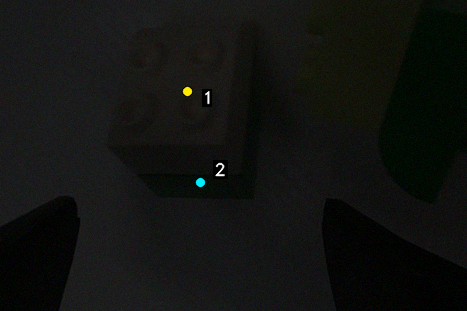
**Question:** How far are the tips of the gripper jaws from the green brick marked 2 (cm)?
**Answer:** Approx. 2.2 cm

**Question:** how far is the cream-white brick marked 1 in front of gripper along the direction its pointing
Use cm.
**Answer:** Approx. 0.8 cm

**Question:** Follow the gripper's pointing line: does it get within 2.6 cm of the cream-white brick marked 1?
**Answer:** Nope

